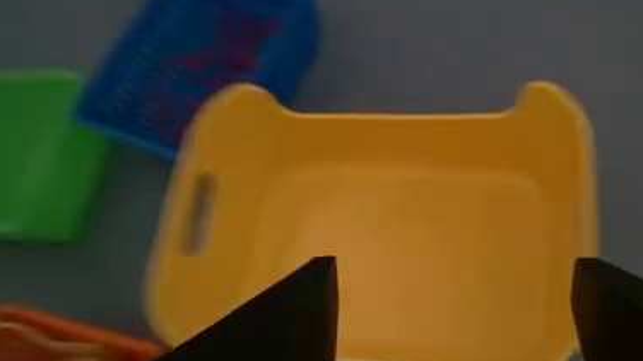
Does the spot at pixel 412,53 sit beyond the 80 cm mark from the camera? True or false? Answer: False
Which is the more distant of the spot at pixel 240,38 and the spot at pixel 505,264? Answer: The spot at pixel 240,38
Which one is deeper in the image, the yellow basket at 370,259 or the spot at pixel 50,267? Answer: The spot at pixel 50,267
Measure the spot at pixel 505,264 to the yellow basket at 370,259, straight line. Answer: Approximately 8 cm
